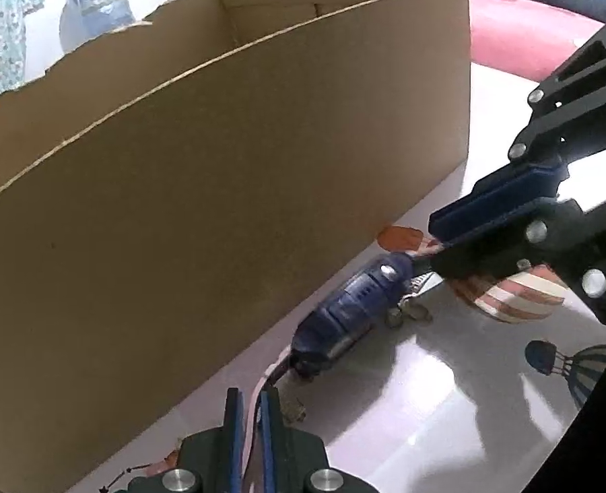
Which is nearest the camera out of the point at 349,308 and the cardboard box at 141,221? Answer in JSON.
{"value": "cardboard box"}
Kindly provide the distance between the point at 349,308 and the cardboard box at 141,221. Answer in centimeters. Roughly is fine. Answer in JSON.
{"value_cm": 8}
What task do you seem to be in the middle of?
Handling a dark blue object beside a box
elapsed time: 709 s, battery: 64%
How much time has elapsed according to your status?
709 s
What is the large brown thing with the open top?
It is a cardboard box.
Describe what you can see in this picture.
A black robot gripper on the right holds a dark blue cylindrical object beside an open cardboard box, on a white surface printed with hot-air balloons, with another pair of gripper fingers at the bottom edge.
